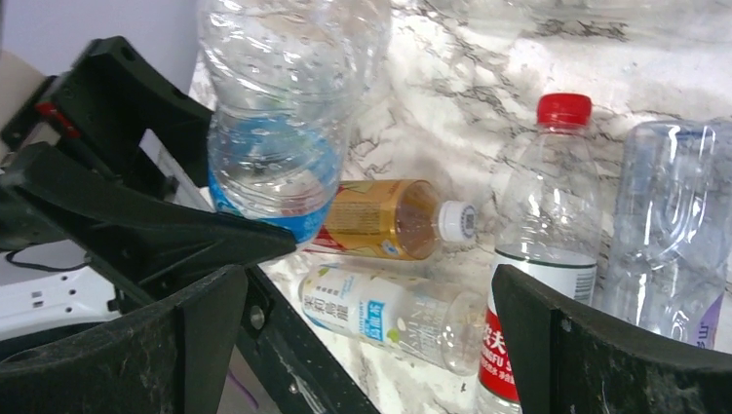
Find the depth of the spot at pixel column 574, row 67. 28.5 centimeters
I need to know: is the spot at pixel column 2, row 91 nearer the camera than the spot at pixel column 696, row 226 is? yes
Is it the case that the spot at pixel column 704, row 28 is closer to the camera than the spot at pixel column 275, row 168? no
Give me the range from the camera to the spot at pixel column 459, row 4. 34.6 centimeters
distance from camera to the spot at pixel column 654, row 133? 22.8 centimeters
Using depth, how far is the spot at pixel column 696, row 226 from the spot at pixel column 275, row 168? 23.5 centimeters
How far are the spot at pixel column 574, row 67 and the spot at pixel column 654, row 133 from each other? 8.1 centimeters
